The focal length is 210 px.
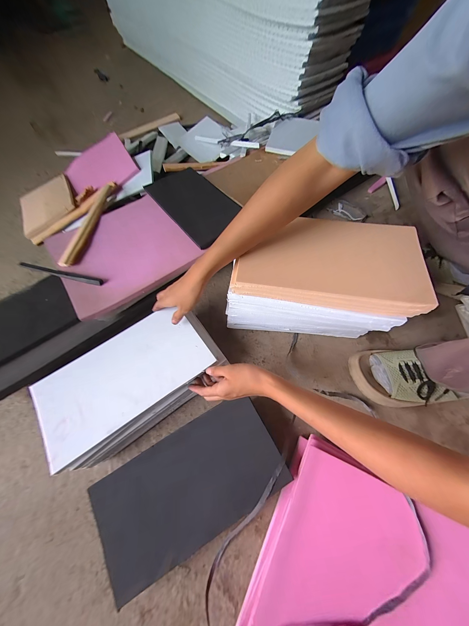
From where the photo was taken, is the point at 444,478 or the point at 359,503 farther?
the point at 359,503

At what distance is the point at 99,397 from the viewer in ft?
1.161

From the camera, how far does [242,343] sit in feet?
1.508

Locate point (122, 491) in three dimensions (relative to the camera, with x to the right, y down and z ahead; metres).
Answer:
(-0.174, 0.277, 0.321)

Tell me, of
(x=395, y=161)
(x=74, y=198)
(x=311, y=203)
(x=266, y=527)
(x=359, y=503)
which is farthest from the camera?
(x=74, y=198)

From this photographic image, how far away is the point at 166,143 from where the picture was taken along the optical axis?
0.798 meters

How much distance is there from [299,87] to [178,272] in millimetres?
708

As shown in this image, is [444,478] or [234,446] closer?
[444,478]

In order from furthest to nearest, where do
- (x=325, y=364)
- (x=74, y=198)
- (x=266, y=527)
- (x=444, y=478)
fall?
(x=74, y=198) → (x=325, y=364) → (x=266, y=527) → (x=444, y=478)

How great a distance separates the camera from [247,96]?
743mm

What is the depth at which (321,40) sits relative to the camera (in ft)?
1.865

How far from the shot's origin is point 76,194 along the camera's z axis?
2.033 ft

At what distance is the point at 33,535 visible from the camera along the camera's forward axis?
0.336 m

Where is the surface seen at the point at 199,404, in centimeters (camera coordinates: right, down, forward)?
(-7.0, 18.2, 41.1)

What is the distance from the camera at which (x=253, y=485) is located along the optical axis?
12.33 inches

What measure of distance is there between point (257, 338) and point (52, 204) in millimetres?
712

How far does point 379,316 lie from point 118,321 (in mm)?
481

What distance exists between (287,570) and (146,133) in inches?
48.94

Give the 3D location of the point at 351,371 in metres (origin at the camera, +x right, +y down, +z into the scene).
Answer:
(0.232, 0.116, 0.410)

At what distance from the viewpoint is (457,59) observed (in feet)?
0.469

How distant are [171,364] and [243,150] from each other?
664mm

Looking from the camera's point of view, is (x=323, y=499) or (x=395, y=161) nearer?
(x=395, y=161)

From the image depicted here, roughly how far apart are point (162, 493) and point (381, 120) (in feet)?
1.713
